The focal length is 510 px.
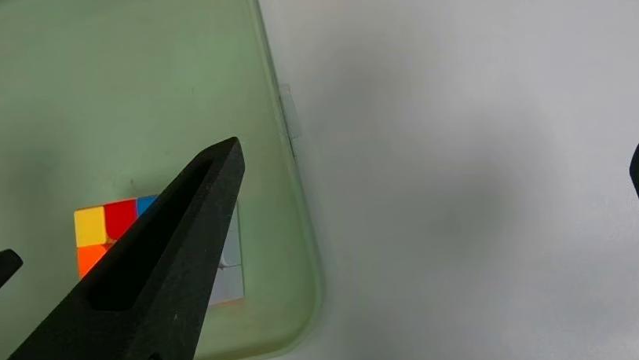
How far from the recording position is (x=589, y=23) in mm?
228

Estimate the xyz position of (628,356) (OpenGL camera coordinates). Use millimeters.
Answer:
(139, -80, -212)

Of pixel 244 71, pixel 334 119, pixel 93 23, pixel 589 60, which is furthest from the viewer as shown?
pixel 93 23

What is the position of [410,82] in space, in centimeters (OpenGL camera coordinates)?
(4.8, 5.1, -26.1)

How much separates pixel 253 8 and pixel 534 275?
0.21m

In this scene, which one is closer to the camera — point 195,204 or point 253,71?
point 195,204

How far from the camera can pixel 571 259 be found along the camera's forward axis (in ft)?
0.74

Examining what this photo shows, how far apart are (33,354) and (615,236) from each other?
0.745 ft

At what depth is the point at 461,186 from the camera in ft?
0.81

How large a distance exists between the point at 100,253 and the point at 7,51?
19.6cm

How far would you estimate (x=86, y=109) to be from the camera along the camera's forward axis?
34.1 centimetres

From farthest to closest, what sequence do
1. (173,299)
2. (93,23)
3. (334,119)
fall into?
(93,23) > (334,119) > (173,299)

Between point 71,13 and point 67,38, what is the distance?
1.7 centimetres

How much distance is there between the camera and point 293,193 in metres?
0.28

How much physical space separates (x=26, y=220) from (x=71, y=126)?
0.07m

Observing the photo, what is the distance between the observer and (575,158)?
227 millimetres

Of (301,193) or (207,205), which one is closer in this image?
(207,205)

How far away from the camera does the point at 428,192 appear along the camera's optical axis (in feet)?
0.83

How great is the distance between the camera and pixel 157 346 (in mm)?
76

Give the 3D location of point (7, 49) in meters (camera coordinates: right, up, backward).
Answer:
(-0.206, 0.088, -0.371)

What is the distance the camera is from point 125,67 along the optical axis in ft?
1.09

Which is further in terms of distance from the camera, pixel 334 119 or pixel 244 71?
pixel 244 71

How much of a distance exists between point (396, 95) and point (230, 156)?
167 millimetres
